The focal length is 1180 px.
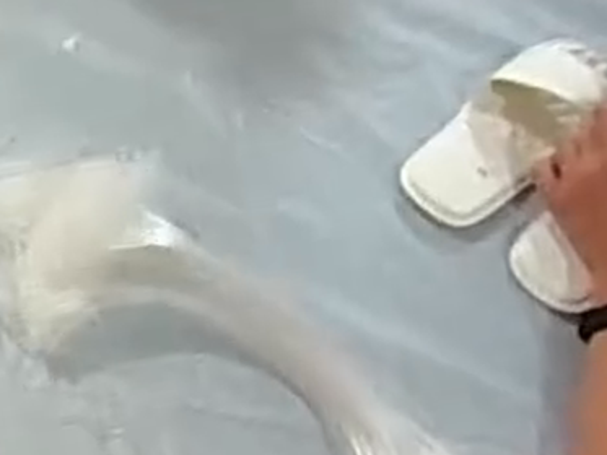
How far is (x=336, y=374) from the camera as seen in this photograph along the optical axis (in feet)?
2.735

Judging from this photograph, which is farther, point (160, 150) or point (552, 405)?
point (160, 150)

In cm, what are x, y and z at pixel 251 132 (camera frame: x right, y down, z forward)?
(-4.2, -7.6, 95.2)

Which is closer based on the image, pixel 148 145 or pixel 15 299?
pixel 15 299

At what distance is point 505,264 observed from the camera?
911mm

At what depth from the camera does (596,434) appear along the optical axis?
2.684 feet

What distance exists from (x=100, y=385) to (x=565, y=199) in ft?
1.221

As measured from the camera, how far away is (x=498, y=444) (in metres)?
0.846

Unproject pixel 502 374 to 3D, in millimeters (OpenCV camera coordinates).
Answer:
(143, 107, 865)

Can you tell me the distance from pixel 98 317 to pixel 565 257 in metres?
0.349

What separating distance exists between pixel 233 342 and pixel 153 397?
70 mm

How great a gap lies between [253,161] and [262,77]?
3.11 inches

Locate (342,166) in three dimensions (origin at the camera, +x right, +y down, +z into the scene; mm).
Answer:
(30, -48, 941)

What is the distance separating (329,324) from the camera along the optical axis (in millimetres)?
884

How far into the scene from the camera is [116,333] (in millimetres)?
827

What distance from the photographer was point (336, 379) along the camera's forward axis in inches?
32.77

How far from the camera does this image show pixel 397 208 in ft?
3.059

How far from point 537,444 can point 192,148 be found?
1.151ft

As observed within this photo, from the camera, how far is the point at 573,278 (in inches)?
35.14

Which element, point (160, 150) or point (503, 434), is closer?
point (503, 434)
